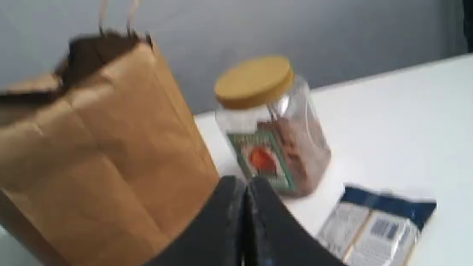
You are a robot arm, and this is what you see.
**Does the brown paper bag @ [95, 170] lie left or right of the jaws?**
Left.

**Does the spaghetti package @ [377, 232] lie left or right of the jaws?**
Right.

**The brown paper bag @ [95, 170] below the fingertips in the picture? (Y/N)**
N.

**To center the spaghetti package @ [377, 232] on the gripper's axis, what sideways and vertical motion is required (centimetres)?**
13.4 cm to the right / 17.5 cm down.

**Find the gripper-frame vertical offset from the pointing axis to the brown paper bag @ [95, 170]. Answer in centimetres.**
8.6 cm down.

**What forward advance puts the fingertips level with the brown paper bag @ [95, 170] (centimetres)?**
19.4 cm.

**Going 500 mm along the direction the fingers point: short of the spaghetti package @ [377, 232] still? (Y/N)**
N.

